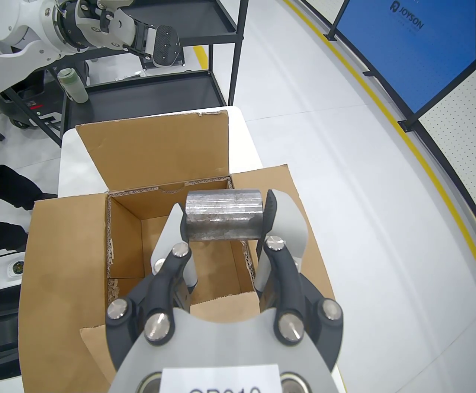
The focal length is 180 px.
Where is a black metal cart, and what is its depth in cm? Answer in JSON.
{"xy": [148, 93], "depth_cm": 88.7}
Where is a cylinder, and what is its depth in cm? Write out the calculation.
Pixel: (223, 215)
Edge pixels: (185, 216), (263, 214)
Span in the image = √((263 − 185)² + (216 − 214)²) = 78 px
Actual span ≈ 4.8 cm
Distance = focal length × actual span ÷ span in the image = 180 × 4.8 ÷ 78 = 11.1 cm
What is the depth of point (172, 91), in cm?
90.6
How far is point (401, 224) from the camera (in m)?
1.21
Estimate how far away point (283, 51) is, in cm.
178.3
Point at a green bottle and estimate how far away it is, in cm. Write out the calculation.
Pixel: (71, 87)
Edge pixels: (63, 69), (82, 103)
Span in the image = √((82 − 63)² + (103 − 69)²) = 39 px
Actual span ≈ 16.5 cm
Distance = focal length × actual span ÷ span in the image = 180 × 16.5 ÷ 39 = 76.2 cm
